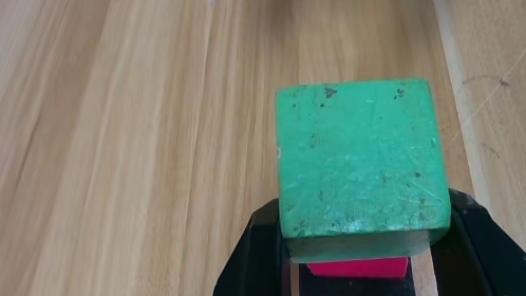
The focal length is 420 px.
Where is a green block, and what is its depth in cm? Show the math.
Pixel: (363, 185)
Opposite edges: (279, 176), (443, 164)
Size in the image = √((443 - 279)² + (176 - 164)²) = 164 px
Real size ≈ 3.8 cm
Depth = focal length × real size / size in the image = 420 × 3.8 / 164 = 9.7 cm
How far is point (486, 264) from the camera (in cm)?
8.6
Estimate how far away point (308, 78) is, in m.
0.233
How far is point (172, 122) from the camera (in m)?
0.236
